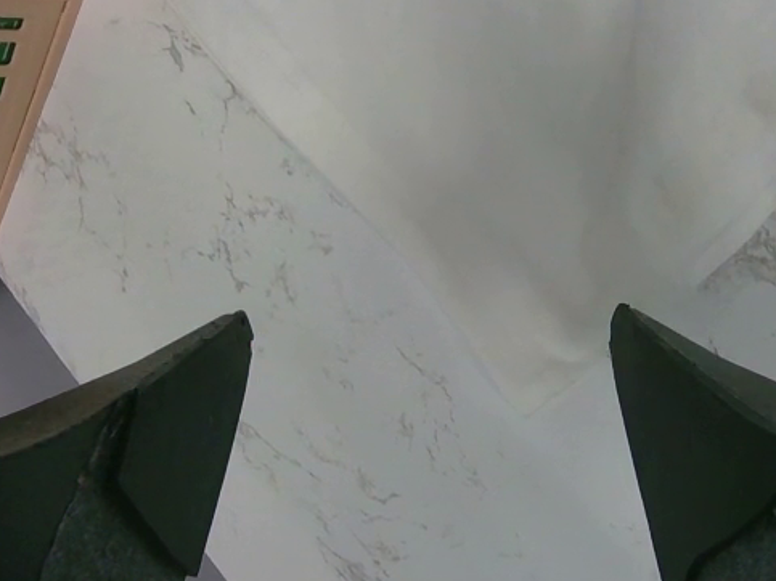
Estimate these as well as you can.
**Question:** my fingertips and the white cloth at (566,71), less than 13 centimetres apart?
A. No
B. Yes
**Answer:** B

